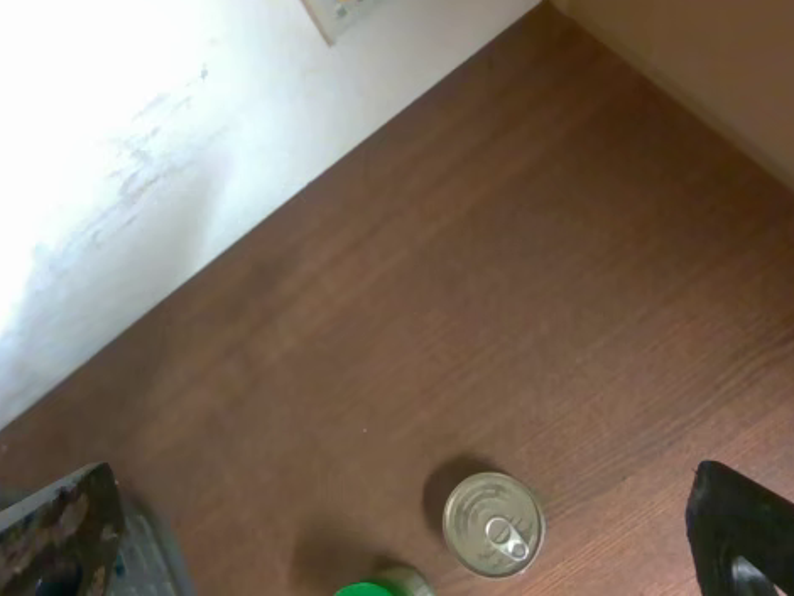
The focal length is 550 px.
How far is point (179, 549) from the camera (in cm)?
51.0
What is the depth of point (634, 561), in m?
0.404
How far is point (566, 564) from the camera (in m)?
0.416
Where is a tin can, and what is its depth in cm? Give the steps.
Location: (494, 519)
Opposite edges: (449, 496), (536, 554)
Size in the image = √((536 − 449)² + (554 − 496)²) = 105 px
True size ≈ 7.5 cm
Depth = focal length × true size ÷ size in the image = 550 × 7.5 ÷ 105 = 39.3 cm
